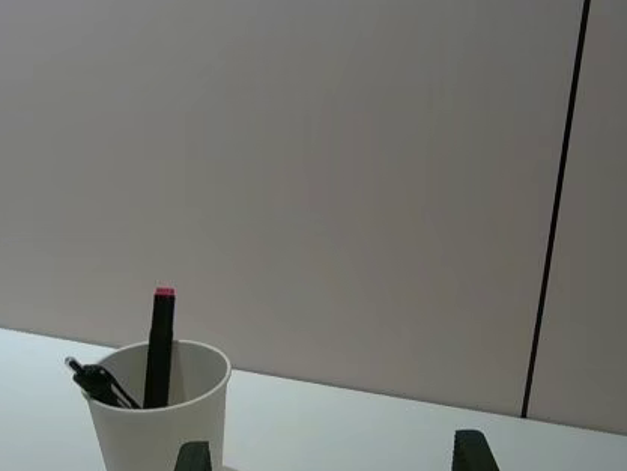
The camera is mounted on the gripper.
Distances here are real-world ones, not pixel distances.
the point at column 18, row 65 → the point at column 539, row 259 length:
0.497 metres.
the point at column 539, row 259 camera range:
0.474 metres.
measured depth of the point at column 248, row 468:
0.446 metres.
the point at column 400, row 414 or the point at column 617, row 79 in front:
The point at column 617, row 79.
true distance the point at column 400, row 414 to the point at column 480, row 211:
0.193 metres.
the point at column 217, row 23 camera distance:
0.500 metres.
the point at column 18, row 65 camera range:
0.563 metres.
